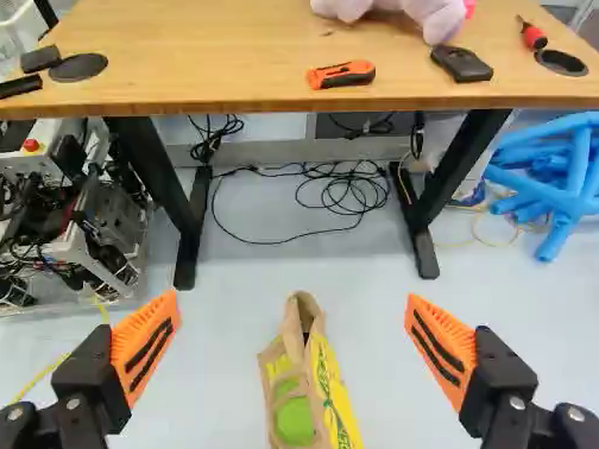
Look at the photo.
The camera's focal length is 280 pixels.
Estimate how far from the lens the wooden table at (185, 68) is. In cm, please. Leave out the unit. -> 44
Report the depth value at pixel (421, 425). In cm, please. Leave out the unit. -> 77
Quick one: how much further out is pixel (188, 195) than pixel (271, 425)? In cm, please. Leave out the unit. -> 50
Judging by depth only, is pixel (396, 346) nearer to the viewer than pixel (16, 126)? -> Nope
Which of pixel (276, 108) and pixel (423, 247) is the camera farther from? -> pixel (423, 247)
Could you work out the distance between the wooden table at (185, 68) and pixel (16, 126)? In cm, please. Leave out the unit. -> 48
